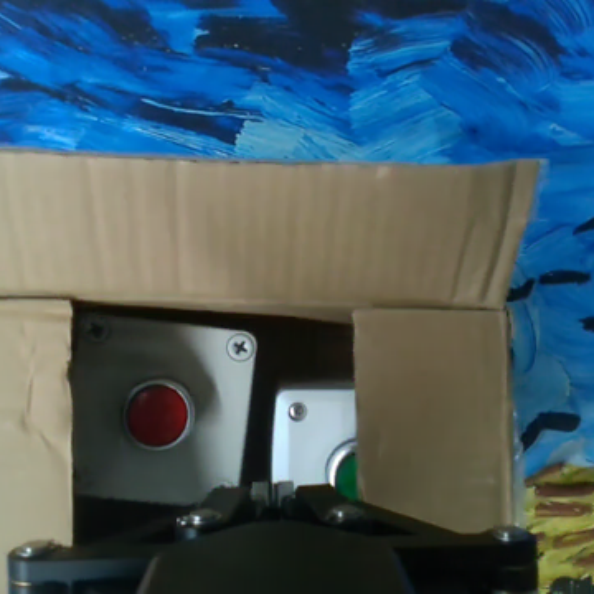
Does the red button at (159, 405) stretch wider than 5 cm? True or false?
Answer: False.
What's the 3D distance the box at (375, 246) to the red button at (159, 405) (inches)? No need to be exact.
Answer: 4 in.
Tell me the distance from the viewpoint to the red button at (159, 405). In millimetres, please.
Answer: 297 mm.
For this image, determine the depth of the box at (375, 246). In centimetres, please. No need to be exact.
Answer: 25 cm.
